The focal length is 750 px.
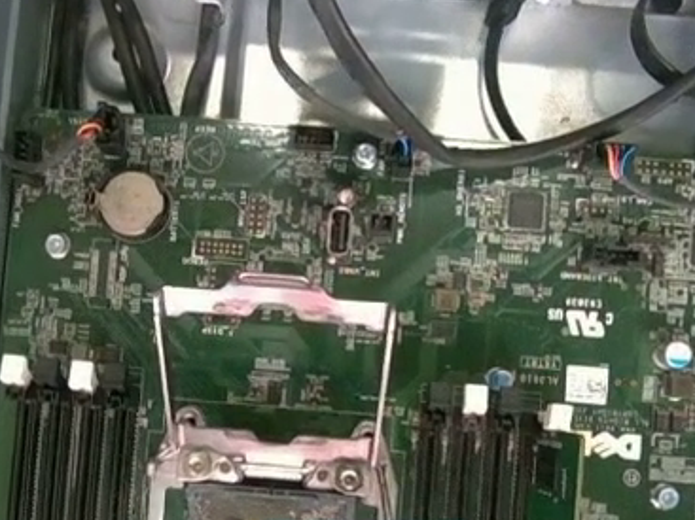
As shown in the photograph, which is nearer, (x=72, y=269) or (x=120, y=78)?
(x=72, y=269)

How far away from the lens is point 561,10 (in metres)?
0.265

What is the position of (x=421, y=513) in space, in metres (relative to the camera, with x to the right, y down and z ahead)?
(0.022, 0.076, 0.221)

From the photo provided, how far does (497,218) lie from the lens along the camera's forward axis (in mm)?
240

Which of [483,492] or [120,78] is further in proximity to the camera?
[120,78]

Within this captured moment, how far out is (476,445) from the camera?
8.85 inches

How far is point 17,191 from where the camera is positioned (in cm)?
23.8

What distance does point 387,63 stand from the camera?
261 millimetres

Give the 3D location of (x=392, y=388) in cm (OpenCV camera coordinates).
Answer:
(1.4, 4.0, 23.1)

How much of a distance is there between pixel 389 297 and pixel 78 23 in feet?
0.465

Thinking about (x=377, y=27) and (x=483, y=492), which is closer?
(x=483, y=492)

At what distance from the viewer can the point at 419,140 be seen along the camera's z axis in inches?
8.50

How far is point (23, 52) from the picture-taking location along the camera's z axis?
0.243 metres

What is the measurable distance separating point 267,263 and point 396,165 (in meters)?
0.050

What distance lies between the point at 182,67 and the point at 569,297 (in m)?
0.150

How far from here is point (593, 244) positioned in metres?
0.239

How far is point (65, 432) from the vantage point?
0.731 ft

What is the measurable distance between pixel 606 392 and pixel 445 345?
0.170ft

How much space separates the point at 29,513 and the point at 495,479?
143mm

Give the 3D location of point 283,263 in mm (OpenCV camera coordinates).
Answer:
(-20, 2, 236)

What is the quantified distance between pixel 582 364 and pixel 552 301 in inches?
0.85
